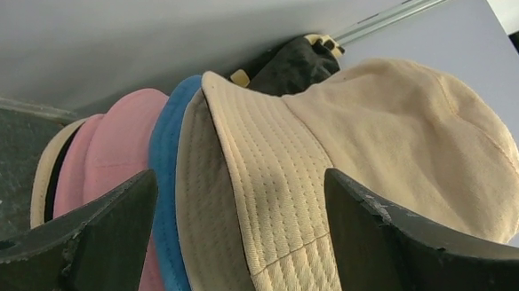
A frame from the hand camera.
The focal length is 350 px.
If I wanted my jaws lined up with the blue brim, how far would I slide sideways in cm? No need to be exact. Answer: 5 cm to the left
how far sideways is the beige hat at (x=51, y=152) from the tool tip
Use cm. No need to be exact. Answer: 13 cm to the left
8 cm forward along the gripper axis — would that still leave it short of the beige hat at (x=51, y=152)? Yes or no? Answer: no
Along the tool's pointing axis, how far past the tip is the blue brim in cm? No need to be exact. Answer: 5 cm
